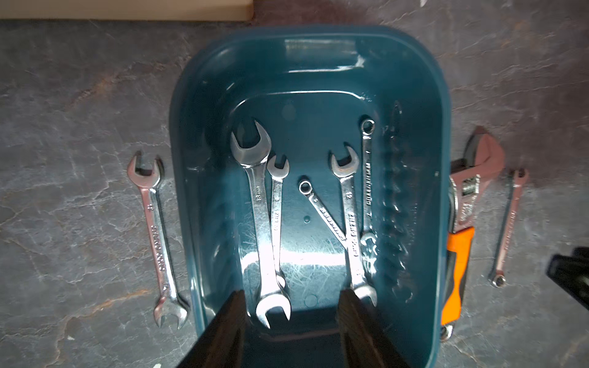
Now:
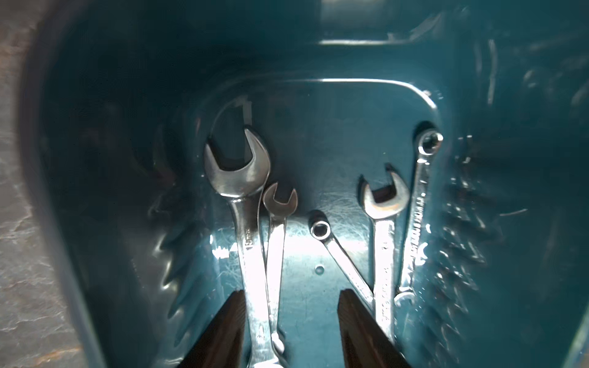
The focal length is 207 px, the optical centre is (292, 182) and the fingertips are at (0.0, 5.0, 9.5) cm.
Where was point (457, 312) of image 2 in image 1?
[407, 243]
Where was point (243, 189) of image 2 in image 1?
[254, 159]
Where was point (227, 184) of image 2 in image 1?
[244, 157]
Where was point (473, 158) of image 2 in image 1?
[395, 133]
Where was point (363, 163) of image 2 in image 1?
[329, 142]
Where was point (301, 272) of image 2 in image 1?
[294, 221]
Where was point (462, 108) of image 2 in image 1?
[382, 105]
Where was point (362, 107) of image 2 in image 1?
[326, 107]
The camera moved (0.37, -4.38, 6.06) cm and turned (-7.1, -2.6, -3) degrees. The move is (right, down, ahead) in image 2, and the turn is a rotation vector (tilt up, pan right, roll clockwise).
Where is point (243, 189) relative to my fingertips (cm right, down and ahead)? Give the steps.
In image 1: (254, 159)
Lens distortion: small
With the camera's turn undone = (254, 159) rotated by (7.1, 2.6, 3) degrees = (265, 131)
Disparity in y = 131 - 189 = -58 px
Pixels from centre = 131 - 182 = -51 px
Depth = (focal length · move down - pixels from centre · move ahead) / disparity = (207 · (-4.38) - (-51) · 6.06) / (-58) = (-906.66 - (-309.06)) / (-58) = -597.6 / (-58) = 10.3 cm
Right of the camera = (x - centre x) · depth / focal length = (243 - 292) · 10.3 / 207 = -2.4 cm
Down from the camera = (y - centre y) · depth / focal length = (189 - 182) · 10.3 / 207 = 0.3 cm
From the fingertips = (right, down, depth) - fingertips = (-2.4, 0.3, 10.3) - (0.0, 5.0, 9.5) = (-2.4, -4.7, 0.8) cm
Would closing now pinch that exact spot? no
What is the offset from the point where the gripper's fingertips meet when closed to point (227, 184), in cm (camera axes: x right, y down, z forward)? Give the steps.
In image 1: (244, 157)
Lens distortion: small
With the camera's turn undone = (244, 157) rotated by (7.1, 2.6, 3) degrees = (255, 129)
Disparity in y = 129 - 184 = -55 px
Pixels from centre = 129 - 182 = -53 px
Depth = (focal length · move down - pixels from centre · move ahead) / disparity = (207 · (-4.38) - (-53) · 6.06) / (-55) = (-906.66 - (-321.18)) / (-55) = -585.48 / (-55) = 10.6 cm
Right of the camera = (x - centre x) · depth / focal length = (227 - 292) · 10.6 / 207 = -3.3 cm
Down from the camera = (y - centre y) · depth / focal length = (184 - 182) · 10.6 / 207 = 0.1 cm
From the fingertips = (right, down, depth) - fingertips = (-3.3, 0.1, 10.6) - (0.0, 5.0, 9.5) = (-3.3, -4.9, 1.1) cm
Would closing now pinch that exact spot? no
